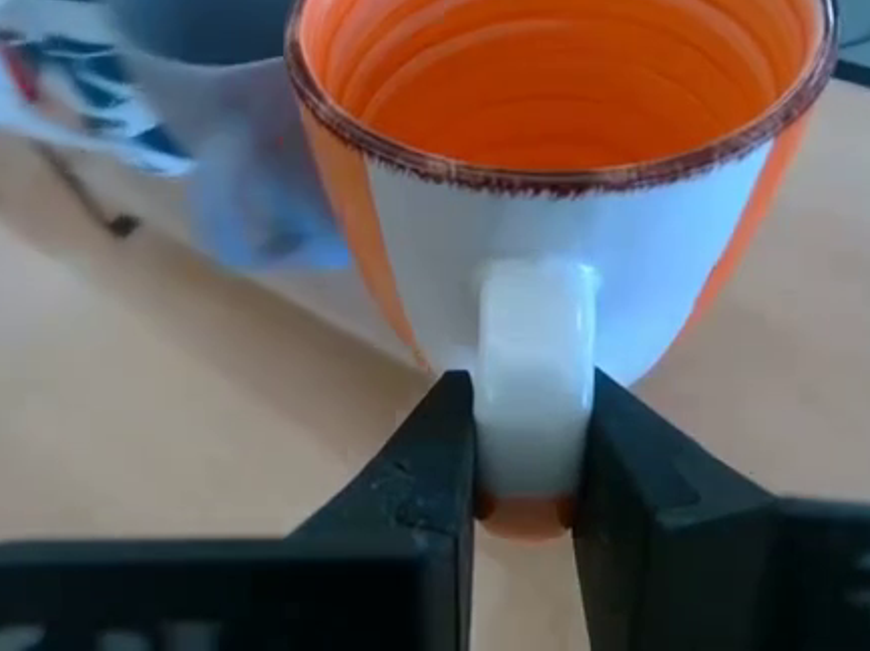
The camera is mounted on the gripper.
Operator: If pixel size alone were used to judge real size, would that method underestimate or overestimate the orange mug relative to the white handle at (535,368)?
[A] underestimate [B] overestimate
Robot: A
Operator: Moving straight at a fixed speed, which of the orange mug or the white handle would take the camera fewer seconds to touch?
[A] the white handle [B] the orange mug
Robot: A
